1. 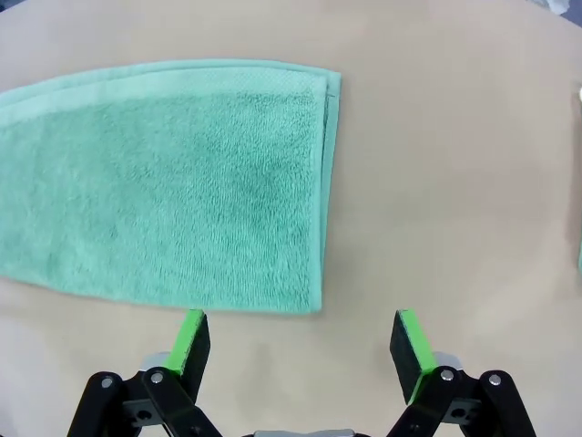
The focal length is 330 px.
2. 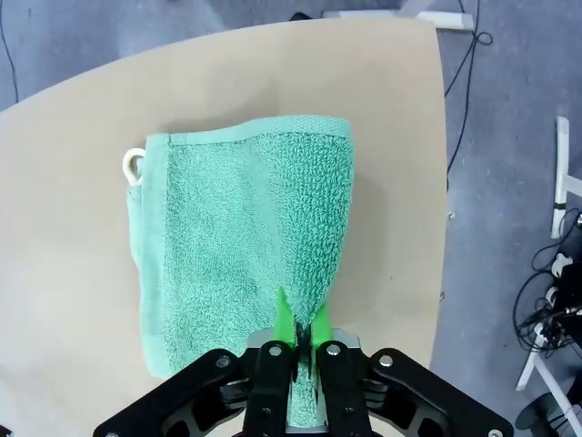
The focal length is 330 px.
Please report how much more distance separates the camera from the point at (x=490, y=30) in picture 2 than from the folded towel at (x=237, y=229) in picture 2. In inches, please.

Just about 26.7 inches.

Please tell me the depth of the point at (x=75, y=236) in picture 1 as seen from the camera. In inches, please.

Close to 9.1 inches.

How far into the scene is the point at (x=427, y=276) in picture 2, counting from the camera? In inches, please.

9.1 inches.

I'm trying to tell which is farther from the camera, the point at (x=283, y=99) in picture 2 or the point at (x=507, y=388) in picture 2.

The point at (x=507, y=388) in picture 2, it's more distant.

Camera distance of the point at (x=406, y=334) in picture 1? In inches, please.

Around 4.4 inches.

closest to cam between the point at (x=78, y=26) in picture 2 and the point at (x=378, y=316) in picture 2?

The point at (x=378, y=316) in picture 2, I think.

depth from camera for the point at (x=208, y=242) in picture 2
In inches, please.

Somewhere near 7.5 inches.

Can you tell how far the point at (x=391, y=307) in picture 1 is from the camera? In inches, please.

Around 9.2 inches.

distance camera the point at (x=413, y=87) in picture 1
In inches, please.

I'd estimate 8.3 inches.

